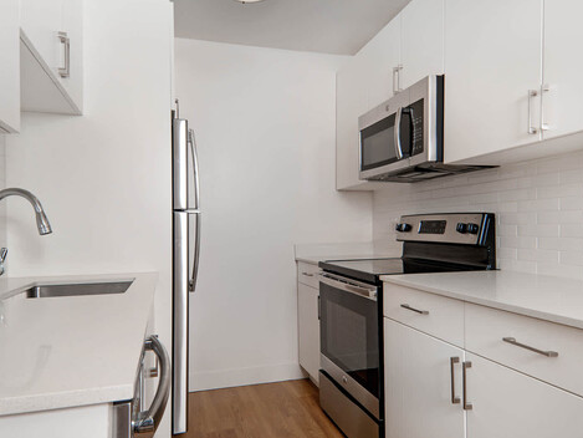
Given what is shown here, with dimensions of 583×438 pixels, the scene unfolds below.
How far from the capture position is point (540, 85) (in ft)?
4.58

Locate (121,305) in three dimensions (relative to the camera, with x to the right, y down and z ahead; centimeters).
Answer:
(-46, 23, 109)

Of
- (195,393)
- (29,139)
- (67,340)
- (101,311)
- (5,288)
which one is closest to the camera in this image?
(67,340)

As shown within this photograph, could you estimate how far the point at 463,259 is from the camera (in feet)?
6.76

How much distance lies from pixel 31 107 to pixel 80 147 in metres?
0.23

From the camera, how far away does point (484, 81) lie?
1634 mm

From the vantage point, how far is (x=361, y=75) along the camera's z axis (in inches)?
105

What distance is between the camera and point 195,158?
1.98m

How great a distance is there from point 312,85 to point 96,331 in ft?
8.69

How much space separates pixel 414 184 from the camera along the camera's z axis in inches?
105

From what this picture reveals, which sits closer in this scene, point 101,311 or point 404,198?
point 101,311

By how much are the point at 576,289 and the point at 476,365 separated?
1.45 ft

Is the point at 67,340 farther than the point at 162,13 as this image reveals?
No

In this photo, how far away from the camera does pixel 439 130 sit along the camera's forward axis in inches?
74.7

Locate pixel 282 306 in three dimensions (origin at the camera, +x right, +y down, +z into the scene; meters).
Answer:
(-0.07, 0.64, 3.00)

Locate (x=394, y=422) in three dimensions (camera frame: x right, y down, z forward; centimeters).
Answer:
(42, 84, 170)

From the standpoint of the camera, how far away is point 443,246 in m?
2.20

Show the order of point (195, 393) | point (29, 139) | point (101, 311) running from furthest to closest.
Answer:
point (195, 393)
point (29, 139)
point (101, 311)

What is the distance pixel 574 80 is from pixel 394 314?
1024 millimetres

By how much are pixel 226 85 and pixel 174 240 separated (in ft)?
4.88

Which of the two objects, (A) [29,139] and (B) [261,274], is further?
(B) [261,274]

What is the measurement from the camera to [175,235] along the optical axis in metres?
1.84

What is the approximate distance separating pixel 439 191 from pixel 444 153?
58 cm
